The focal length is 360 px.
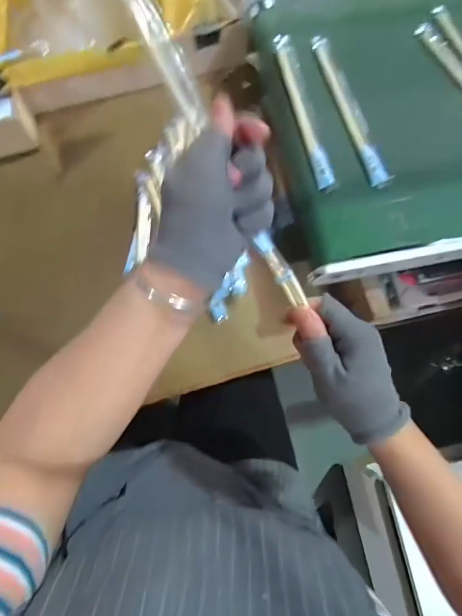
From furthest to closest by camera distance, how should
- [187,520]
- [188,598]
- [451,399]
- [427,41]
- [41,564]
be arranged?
[451,399], [427,41], [187,520], [188,598], [41,564]

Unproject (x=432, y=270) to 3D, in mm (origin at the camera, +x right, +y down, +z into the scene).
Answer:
(292, -54, 516)

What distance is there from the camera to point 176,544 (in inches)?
11.67

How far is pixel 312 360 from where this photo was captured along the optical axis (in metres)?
0.29

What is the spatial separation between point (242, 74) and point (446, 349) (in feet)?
2.87

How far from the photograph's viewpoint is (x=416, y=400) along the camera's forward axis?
42.00 inches

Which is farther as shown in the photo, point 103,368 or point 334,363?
point 334,363

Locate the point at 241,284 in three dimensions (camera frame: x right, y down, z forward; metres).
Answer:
(0.015, -0.033, 0.505)

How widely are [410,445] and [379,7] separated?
1.920ft

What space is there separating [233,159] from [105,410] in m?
0.20

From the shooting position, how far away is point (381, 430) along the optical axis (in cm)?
28.2

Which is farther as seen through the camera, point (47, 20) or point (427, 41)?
point (47, 20)

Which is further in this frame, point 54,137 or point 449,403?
point 449,403

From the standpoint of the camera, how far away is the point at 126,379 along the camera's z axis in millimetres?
256

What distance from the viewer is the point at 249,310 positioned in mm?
512

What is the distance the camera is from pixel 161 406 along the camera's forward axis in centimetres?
62.3

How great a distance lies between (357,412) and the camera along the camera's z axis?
279 mm

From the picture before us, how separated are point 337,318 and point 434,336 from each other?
2.926 ft

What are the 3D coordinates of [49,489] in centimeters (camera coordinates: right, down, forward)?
(-12.7, 12.7, 25.0)

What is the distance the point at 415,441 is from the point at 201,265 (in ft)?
0.74

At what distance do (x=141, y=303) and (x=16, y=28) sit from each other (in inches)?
29.37

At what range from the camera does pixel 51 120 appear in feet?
1.86

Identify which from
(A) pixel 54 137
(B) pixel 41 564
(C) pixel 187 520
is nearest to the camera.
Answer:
(B) pixel 41 564
